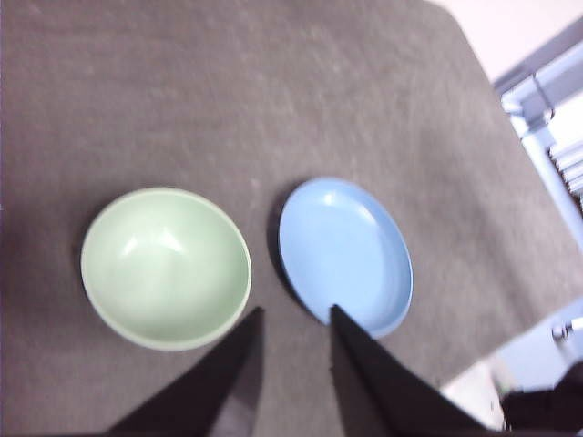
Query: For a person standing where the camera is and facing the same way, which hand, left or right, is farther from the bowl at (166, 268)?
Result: Right
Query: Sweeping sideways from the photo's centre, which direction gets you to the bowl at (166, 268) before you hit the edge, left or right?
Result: Left
